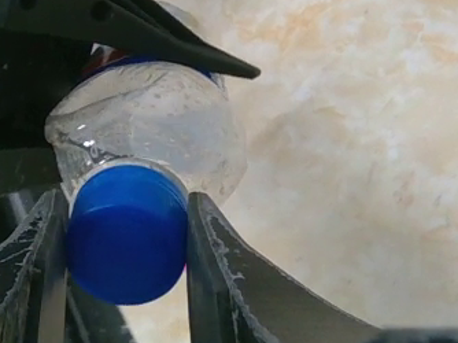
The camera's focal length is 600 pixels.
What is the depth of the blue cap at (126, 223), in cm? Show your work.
Physical span ≈ 3.3 cm
Edge pixels: (126, 165), (126, 305)
Span in pixels = 305 − 165 = 140 px
Depth = focal length × physical span / span in pixels = 600 × 3.3 / 140 = 14.1 cm
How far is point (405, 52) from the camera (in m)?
0.342
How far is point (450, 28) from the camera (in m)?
0.331
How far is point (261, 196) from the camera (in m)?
0.355
